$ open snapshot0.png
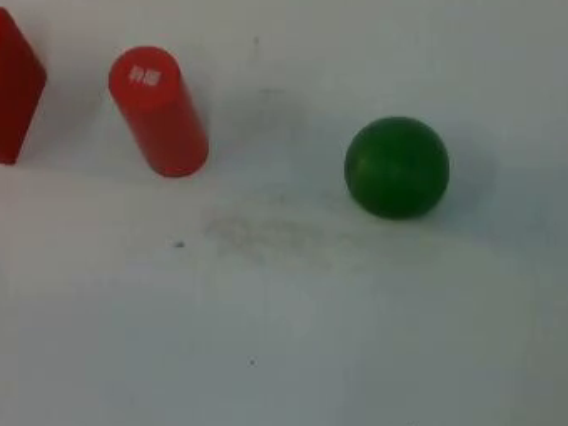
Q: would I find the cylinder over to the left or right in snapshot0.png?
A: left
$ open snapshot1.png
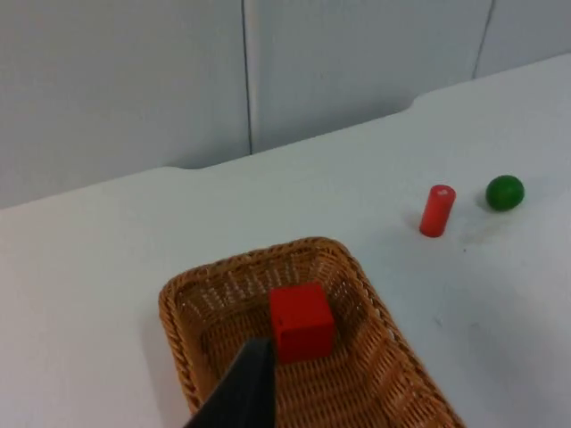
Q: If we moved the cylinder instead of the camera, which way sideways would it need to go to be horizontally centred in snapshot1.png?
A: left
